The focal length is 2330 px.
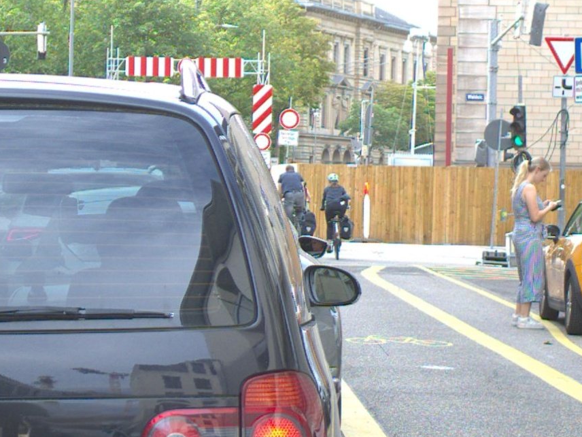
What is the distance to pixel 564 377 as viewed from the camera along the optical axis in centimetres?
1851

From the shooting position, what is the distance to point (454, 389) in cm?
1694

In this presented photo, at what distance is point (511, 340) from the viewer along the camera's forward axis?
22.6m

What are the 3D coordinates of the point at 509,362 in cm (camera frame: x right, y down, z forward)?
(183, 120, 1966)

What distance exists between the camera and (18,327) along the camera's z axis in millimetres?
7722

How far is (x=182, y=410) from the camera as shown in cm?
476

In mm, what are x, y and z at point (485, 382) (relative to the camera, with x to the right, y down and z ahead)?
(1476, 1237, 17718)

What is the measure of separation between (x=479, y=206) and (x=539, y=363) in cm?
3981

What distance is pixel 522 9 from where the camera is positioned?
64532mm

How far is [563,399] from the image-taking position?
654 inches

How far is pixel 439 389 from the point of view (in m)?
16.9

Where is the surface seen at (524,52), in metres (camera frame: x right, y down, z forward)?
(6.44, -4.53, 64.57)

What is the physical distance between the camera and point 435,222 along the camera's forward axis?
59689 millimetres
